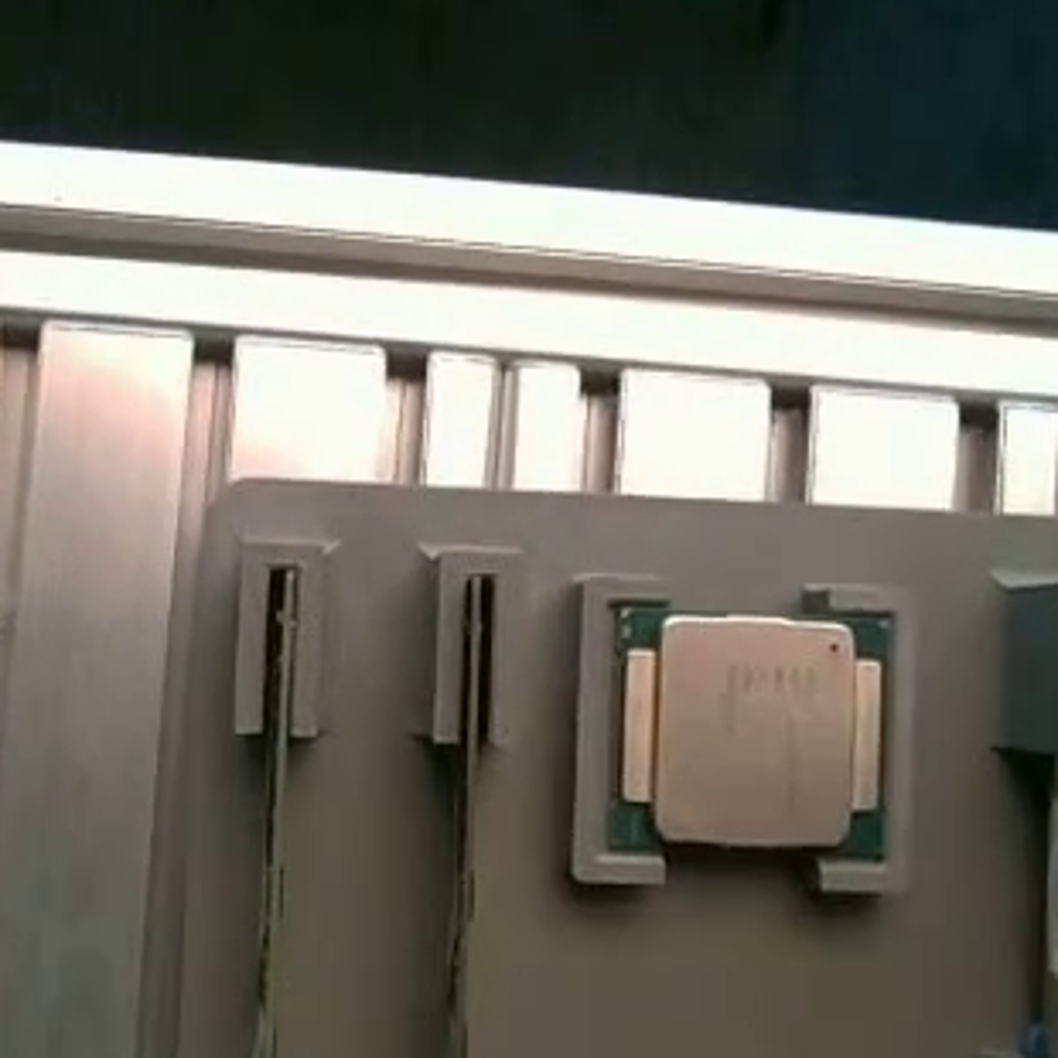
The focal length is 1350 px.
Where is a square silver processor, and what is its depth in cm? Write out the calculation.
Position in the image: (759, 694)
Endpoints: (752, 848), (759, 619)
Size in pixels = √((759 − 752)² + (848 − 619)²) = 229 px
True size ≈ 4.3 cm
Depth = focal length × true size ÷ size in pixels = 1350 × 4.3 ÷ 229 = 25.3 cm
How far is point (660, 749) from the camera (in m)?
0.253
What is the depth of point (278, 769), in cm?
24.0
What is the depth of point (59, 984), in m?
0.271
